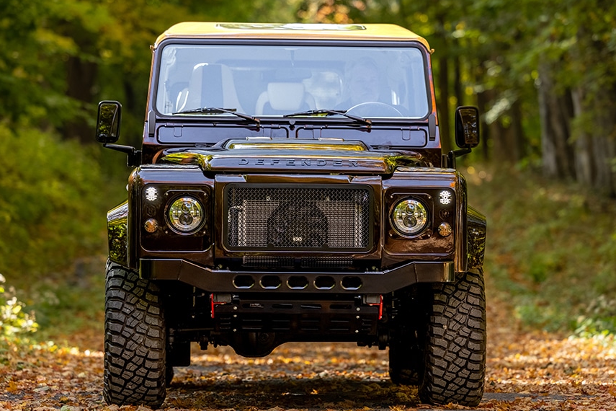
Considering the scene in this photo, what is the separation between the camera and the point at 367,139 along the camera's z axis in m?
16.7

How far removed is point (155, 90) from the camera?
55.6 ft

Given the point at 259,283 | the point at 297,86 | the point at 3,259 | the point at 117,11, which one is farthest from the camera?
the point at 117,11

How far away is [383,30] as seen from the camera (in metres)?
18.1

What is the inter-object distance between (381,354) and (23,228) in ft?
34.4

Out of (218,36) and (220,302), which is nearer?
(220,302)

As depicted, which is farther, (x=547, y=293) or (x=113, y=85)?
(x=113, y=85)

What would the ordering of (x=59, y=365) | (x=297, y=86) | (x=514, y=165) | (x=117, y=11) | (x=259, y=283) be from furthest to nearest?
(x=514, y=165) > (x=117, y=11) > (x=59, y=365) > (x=297, y=86) > (x=259, y=283)

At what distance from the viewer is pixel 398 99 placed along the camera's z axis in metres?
17.1

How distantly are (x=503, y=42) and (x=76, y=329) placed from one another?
22.9 meters

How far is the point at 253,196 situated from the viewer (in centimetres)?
1416

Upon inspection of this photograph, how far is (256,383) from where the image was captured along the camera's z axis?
19.6 metres

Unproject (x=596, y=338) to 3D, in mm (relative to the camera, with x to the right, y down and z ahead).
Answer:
(3285, 1511, 26753)

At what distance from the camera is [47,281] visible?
35097 millimetres

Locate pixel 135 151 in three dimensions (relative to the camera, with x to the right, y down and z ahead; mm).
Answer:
(-1267, -398, 17234)

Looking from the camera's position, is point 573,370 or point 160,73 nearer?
point 160,73

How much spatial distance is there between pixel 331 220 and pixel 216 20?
42608 millimetres

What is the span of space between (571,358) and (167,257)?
1104 centimetres

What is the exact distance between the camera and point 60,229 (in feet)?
137

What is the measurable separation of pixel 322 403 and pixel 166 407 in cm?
136

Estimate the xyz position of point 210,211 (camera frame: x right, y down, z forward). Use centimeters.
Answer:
(-59, 4, 1409)

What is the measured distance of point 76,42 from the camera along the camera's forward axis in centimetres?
5227

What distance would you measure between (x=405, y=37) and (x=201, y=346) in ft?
9.89
